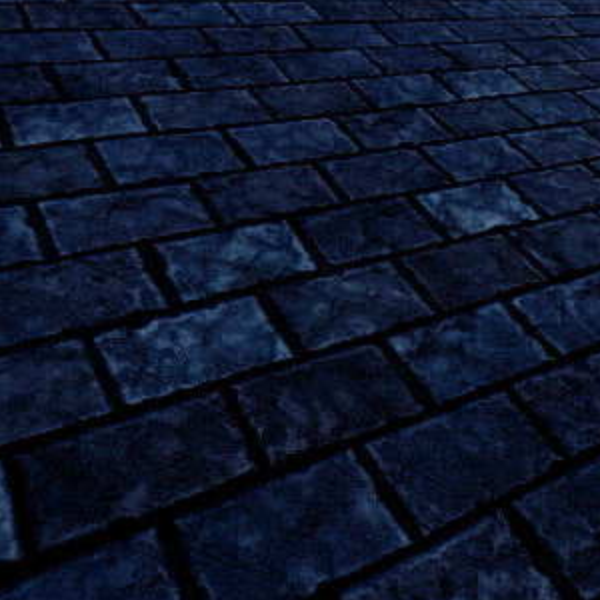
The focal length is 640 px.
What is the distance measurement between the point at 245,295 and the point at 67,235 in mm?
395

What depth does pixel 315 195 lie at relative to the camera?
1.62 m

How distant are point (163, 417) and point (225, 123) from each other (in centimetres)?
95

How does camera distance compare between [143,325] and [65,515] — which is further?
[143,325]

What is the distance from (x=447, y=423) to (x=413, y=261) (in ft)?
1.43

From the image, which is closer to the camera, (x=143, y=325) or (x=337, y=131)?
(x=143, y=325)

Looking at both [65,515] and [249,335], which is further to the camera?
[249,335]

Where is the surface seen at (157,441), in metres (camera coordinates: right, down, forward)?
(-0.24, 0.23, 1.05)

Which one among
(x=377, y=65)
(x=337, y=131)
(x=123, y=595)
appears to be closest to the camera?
(x=123, y=595)

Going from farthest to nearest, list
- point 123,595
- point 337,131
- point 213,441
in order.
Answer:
point 337,131 → point 213,441 → point 123,595

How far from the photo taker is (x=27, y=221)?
128cm

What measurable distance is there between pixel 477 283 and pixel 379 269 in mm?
244

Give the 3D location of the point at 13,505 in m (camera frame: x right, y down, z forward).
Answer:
(-0.42, 0.30, 0.91)

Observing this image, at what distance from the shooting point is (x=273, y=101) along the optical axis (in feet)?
6.18

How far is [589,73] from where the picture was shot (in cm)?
269

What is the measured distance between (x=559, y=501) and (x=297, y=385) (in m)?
0.50

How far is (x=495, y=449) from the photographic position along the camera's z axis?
4.12 feet

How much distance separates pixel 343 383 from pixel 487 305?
46cm

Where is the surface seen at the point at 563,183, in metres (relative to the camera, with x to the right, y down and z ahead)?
(0.77, -0.36, 2.01)

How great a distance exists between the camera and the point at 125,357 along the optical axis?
1.14 meters

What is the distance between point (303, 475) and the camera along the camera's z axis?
1.10m

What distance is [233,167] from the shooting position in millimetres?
1608

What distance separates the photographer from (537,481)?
1.24 metres
